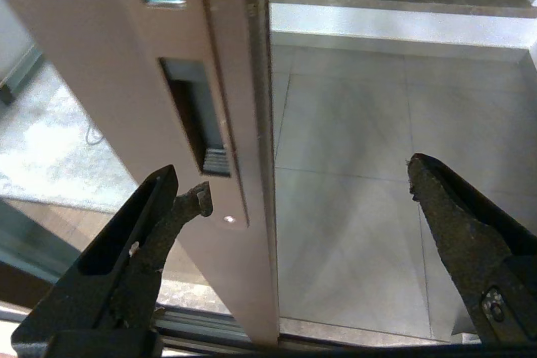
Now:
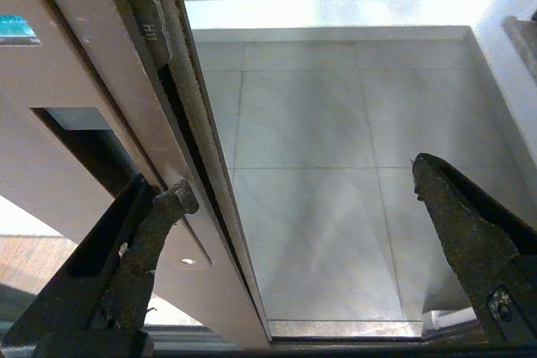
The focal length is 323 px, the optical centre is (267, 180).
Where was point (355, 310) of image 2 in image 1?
[382, 322]
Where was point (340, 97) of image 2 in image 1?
[386, 109]
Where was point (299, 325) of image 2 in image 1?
[324, 329]
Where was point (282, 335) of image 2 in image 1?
[304, 335]
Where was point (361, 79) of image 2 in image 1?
[409, 94]
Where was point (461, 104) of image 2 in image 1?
[510, 128]
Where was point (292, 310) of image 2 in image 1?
[318, 312]
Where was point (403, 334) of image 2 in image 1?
hidden
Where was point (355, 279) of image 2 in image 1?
[385, 290]
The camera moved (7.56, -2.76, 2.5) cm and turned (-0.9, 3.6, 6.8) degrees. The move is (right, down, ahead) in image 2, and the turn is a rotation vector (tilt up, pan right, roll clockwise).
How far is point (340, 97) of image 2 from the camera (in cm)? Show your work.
Same point in image 1: (386, 109)
Lens distortion: small
With the camera's turn undone = (386, 109) rotated by (0.9, -3.6, -6.8) degrees = (355, 93)
Parallax in x = 355 - 340 = 15 px
Pixels from centre = 355 - 267 = 88 px
Depth = (focal length × move right - pixels from centre × move ahead) / parallax = (323 × 7.56 - 88 × 2.5) / 15 = (2441.88 - 220) / 15 = 2221.88 / 15 = 148.1 cm
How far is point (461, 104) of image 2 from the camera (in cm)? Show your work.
Same point in image 1: (510, 128)
Lens distortion: too large to triangulate
Estimated depth ≈ 140.7 cm
